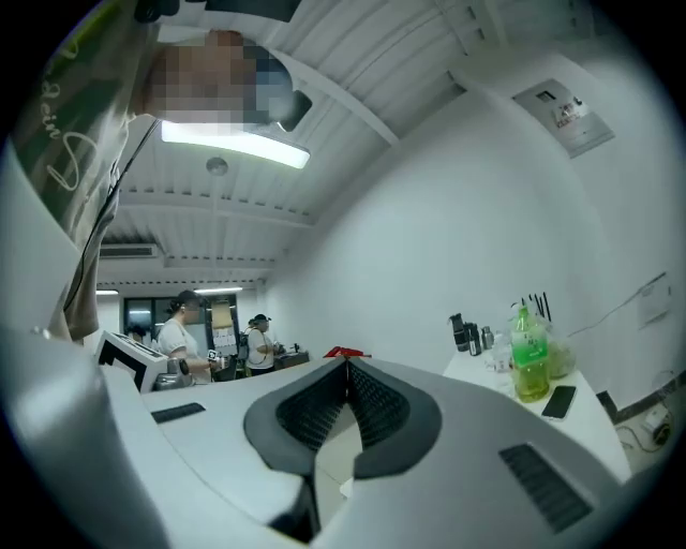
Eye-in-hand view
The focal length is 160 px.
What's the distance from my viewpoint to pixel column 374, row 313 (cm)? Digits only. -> 162.9
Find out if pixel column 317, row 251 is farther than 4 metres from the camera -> Nope.
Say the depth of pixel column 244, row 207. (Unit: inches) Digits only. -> 72.6
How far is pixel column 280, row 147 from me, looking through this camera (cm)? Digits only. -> 101.8
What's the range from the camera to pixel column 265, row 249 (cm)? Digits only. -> 302.5
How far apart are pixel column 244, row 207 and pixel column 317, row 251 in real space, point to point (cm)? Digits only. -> 118.3
